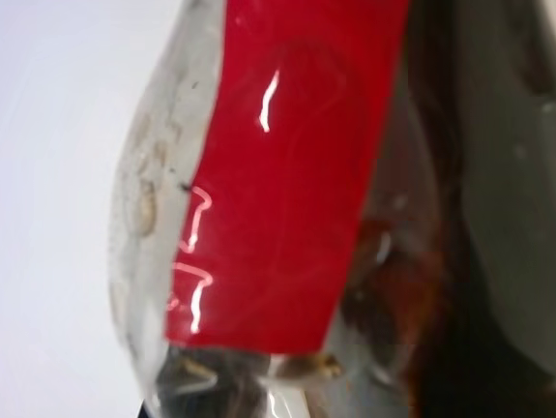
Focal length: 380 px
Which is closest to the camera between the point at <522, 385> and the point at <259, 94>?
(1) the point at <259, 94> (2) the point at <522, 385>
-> (1)
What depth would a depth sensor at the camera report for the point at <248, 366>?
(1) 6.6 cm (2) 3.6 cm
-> (1)
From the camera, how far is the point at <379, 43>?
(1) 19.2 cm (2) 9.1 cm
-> (2)
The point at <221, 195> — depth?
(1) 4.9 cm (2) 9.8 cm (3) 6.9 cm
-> (3)
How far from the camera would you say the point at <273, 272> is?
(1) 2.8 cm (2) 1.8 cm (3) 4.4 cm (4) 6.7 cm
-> (4)
